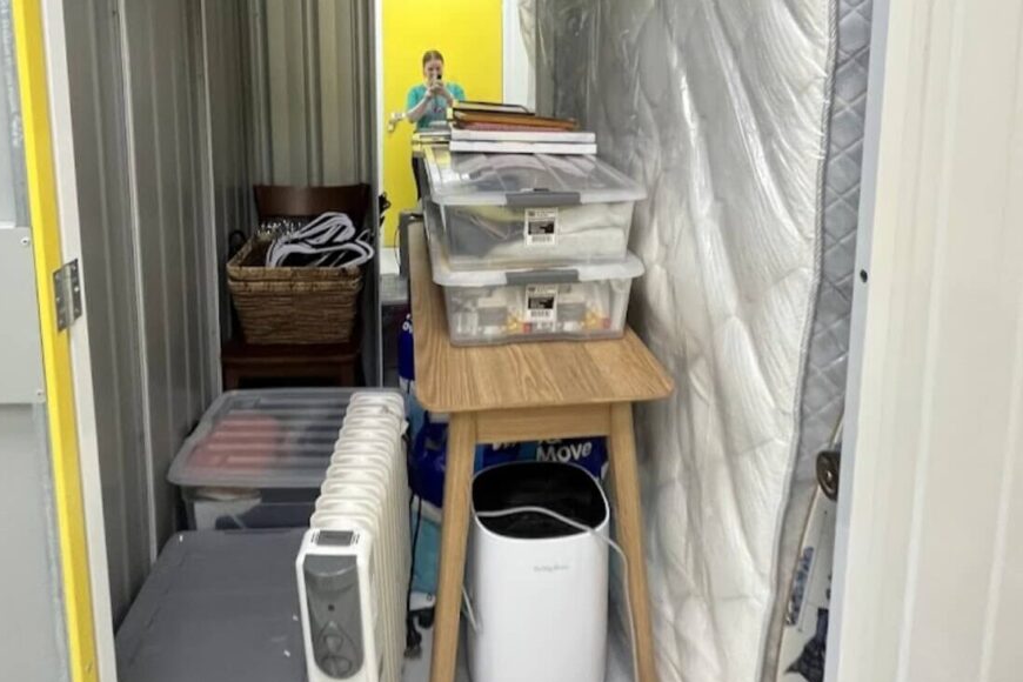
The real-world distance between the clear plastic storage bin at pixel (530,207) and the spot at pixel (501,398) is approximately 0.41 m.
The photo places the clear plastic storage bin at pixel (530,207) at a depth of 3.16 m.
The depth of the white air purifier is 3.11 m.
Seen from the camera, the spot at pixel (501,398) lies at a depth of 2.96 m.
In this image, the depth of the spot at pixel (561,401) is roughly 2.96 m.
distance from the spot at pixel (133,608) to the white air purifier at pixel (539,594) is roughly 0.79 m
